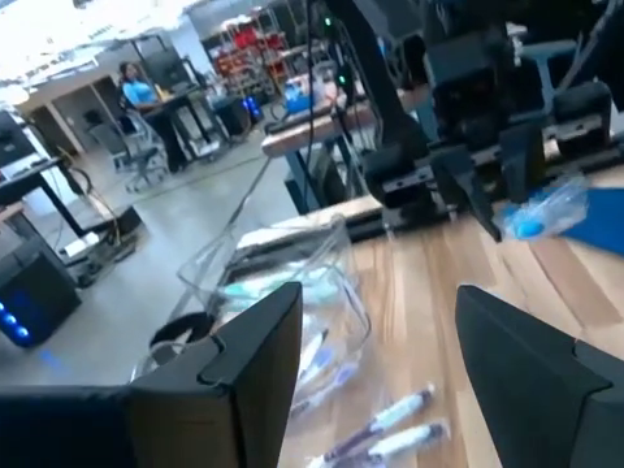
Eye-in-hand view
The camera's distance to pixel (x=475, y=438) comes out to 36 centimeters.
Checking pixel (x=579, y=276) against pixel (x=8, y=337), the one with less depth is pixel (x=579, y=276).
As the crow flies, pixel (x=20, y=189) to pixel (x=579, y=276) is 421 centimeters.
Of the pair pixel (x=450, y=420) and pixel (x=124, y=78), the one farther out is pixel (x=124, y=78).
The picture puts pixel (x=20, y=189) at a depth of 365 centimeters.
The estimated depth of pixel (x=242, y=248) from the camera is 87 centimeters.
From pixel (x=450, y=420) to pixel (x=242, y=248) it is 58 centimeters.
